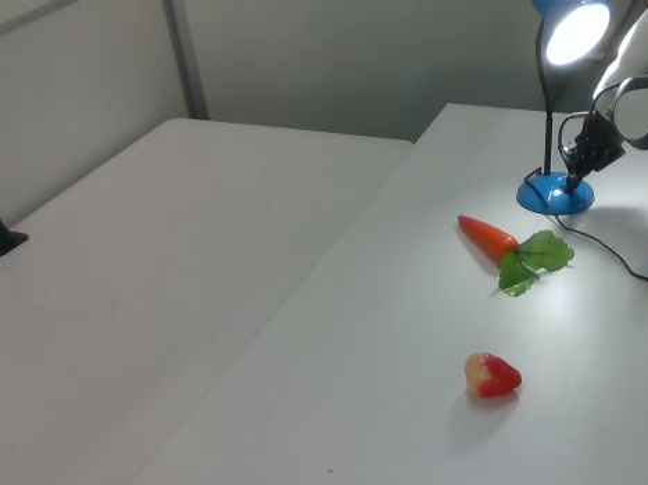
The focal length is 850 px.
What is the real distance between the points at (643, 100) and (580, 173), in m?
0.305
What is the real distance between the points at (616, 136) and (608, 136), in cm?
1.4
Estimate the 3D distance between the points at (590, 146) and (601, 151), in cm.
3.0
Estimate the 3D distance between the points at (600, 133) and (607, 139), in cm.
1.4
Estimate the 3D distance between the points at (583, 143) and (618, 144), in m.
0.055
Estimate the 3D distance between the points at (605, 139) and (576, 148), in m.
0.057
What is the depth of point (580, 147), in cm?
137.3
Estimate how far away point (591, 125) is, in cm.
133.9
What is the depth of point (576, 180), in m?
1.454
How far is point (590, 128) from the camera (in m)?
1.343
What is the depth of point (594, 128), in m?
1.336
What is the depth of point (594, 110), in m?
1.330
